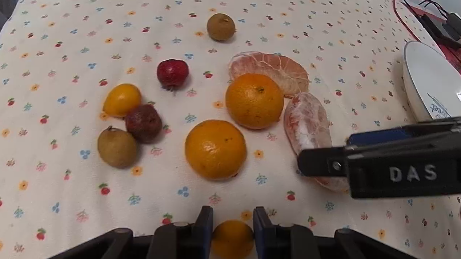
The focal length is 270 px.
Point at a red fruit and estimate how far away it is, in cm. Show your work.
Pixel: (173, 74)
Edges: (156, 75), (188, 75)
Apparent size = 188 - 156 = 32 px
Actual size ≈ 2.5 cm
Depth = focal length * actual size / apparent size = 270 * 2.5 / 32 = 21.1 cm
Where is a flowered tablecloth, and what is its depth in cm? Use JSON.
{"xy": [56, 51], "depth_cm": 19.9}
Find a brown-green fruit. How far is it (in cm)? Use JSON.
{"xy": [117, 147], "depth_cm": 15.5}
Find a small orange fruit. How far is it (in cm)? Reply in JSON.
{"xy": [232, 242], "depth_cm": 13.8}
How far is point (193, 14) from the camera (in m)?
0.259
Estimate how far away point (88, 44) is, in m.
0.210
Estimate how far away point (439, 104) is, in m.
0.304
